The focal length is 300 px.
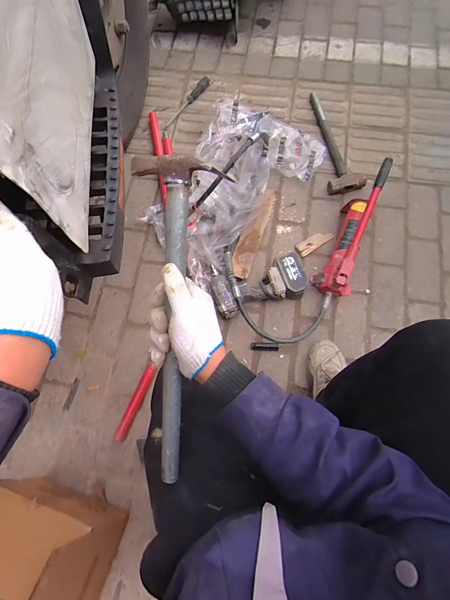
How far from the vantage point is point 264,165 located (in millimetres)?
863

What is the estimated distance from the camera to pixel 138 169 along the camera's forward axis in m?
0.361

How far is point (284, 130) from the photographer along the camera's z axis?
3.278 feet

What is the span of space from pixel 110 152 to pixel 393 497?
0.614 m

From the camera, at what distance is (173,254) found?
1.228 feet

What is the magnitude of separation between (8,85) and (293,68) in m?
1.189

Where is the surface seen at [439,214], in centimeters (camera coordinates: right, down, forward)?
(68.4, -27.1, 95.8)

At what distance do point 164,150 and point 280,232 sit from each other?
499 mm

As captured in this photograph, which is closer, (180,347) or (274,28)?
(180,347)

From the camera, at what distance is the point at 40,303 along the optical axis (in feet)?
0.759

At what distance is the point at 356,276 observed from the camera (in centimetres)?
88.6

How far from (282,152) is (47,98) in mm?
789

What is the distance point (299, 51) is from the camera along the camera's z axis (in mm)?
1160

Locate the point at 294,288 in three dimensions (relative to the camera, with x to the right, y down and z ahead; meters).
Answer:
(0.190, -0.031, 0.820)

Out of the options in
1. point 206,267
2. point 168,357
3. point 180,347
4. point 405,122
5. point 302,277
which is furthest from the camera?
point 405,122

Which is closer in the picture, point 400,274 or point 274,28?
point 400,274

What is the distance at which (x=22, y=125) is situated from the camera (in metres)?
0.291

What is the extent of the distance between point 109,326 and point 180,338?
0.626 metres

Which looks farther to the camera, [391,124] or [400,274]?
[391,124]

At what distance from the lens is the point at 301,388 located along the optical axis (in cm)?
81.8

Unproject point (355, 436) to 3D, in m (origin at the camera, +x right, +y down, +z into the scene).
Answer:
(0.156, 0.163, 0.358)

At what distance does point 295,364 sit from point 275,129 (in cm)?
76.4

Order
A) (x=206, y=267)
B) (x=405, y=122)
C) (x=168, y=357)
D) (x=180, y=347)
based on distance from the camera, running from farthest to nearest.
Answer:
1. (x=405, y=122)
2. (x=206, y=267)
3. (x=168, y=357)
4. (x=180, y=347)
